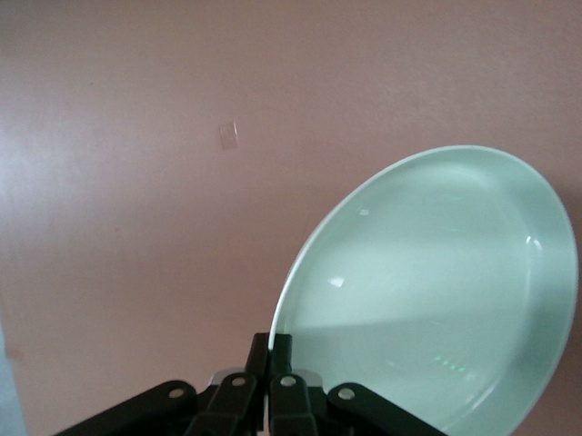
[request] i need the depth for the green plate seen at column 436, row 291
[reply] 17.5cm
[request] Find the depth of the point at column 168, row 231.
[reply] 46.6cm
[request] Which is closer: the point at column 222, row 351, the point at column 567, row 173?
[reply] The point at column 567, row 173
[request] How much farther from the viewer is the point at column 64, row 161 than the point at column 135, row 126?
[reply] 8.6cm
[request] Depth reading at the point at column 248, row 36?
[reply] 35.6cm
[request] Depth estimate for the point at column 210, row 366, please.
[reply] 48.4cm
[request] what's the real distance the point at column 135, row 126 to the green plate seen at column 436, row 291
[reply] 42.5cm
